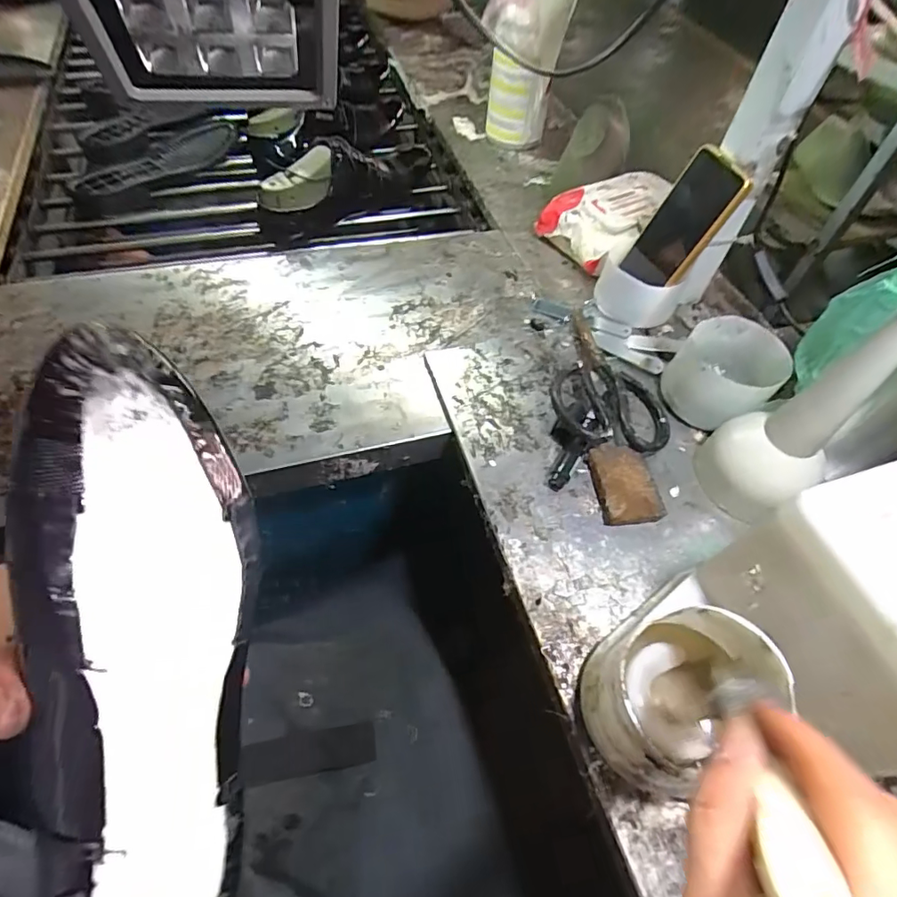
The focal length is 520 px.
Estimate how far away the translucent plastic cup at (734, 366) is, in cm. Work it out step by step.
Opposite edges: (677, 417), (767, 328)
Physical span ~ 11.7 cm
Apparent span = sqrt((767 - 677)**2 + (417 - 328)**2) = 127 px
Depth = focal length * physical span / apparent span = 520 * 11.7 / 127 = 47.9 cm
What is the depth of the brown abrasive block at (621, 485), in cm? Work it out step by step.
Opposite edges: (612, 443), (636, 524)
Physical span ~ 7.1 cm
Apparent span = sqrt((636 - 612)**2 + (524 - 443)**2) = 84 px
Depth = focal length * physical span / apparent span = 520 * 7.1 / 84 = 44.0 cm
